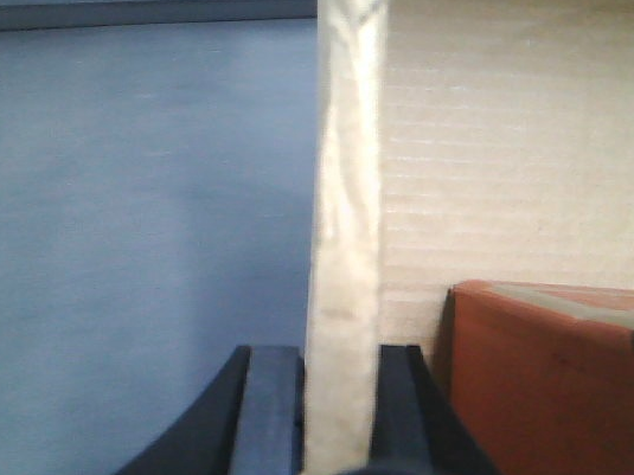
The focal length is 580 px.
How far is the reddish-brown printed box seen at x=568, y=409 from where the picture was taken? 5.6 inches from the camera.
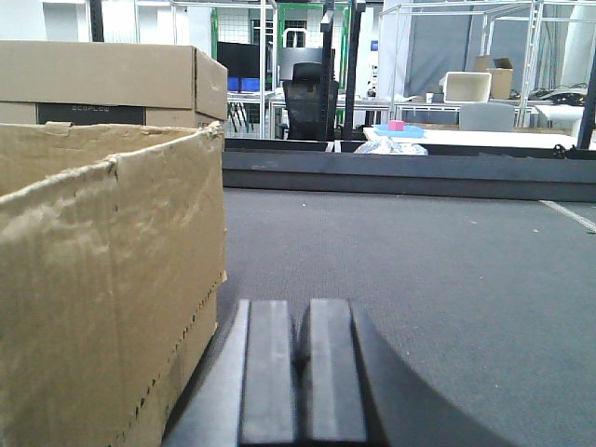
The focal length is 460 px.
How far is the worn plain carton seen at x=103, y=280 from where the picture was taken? 7.8 inches from the camera.
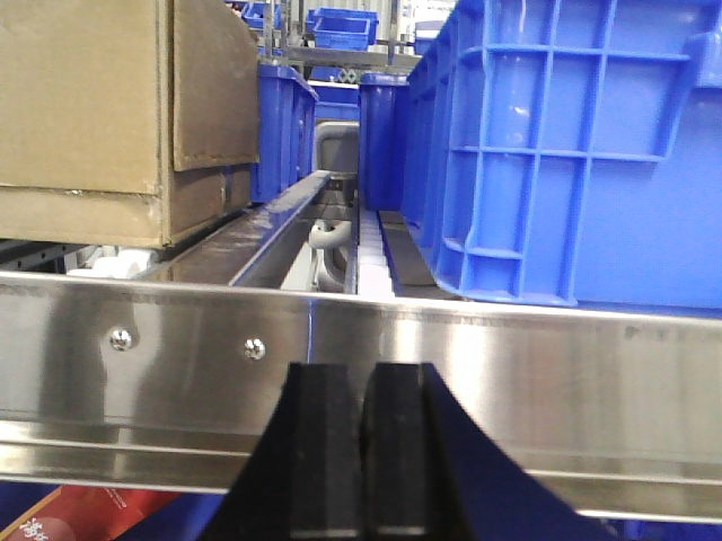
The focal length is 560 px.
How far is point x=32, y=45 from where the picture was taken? 13.8 inches from the camera.
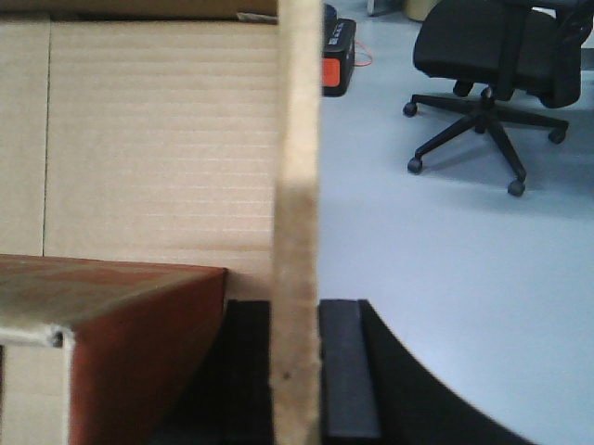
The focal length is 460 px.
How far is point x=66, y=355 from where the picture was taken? 4.5 inches from the camera.
